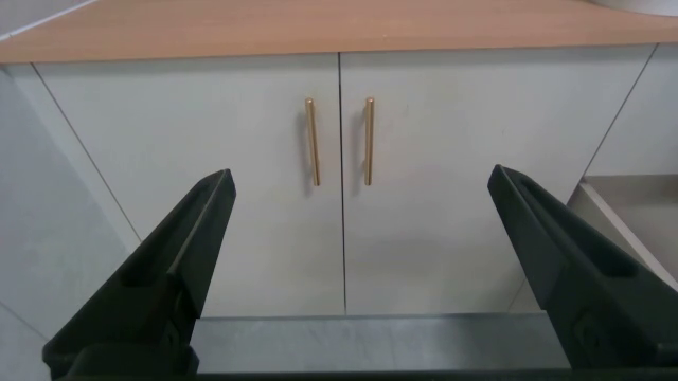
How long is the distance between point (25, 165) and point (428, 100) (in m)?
0.548

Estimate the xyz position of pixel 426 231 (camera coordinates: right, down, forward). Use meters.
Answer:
(0.160, 0.065, 0.607)

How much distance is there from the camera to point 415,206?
1.846 feet

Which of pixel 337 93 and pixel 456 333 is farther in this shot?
pixel 456 333

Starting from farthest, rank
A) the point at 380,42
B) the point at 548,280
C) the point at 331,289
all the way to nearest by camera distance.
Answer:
the point at 331,289
the point at 380,42
the point at 548,280

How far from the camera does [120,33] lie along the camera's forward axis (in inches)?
15.84

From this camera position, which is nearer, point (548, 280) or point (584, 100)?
point (548, 280)

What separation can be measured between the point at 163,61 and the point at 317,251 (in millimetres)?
390

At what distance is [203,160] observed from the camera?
49.0cm

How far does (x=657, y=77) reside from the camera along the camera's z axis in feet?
1.382

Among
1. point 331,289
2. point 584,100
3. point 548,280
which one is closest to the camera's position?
point 548,280

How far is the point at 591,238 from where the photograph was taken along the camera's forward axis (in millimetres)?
85

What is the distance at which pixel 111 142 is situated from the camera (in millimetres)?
471

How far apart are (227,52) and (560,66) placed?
39.5 centimetres

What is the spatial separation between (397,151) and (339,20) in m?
0.187

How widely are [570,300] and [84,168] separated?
0.611m

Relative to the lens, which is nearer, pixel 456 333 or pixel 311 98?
pixel 311 98

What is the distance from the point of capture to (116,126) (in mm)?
453

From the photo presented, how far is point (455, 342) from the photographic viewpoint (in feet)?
2.870

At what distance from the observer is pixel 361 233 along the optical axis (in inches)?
23.75

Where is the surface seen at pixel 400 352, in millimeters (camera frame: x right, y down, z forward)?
(164, 401, 860)

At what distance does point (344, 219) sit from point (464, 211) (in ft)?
0.664

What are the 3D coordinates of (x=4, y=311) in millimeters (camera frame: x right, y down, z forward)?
(-438, 155, 447)
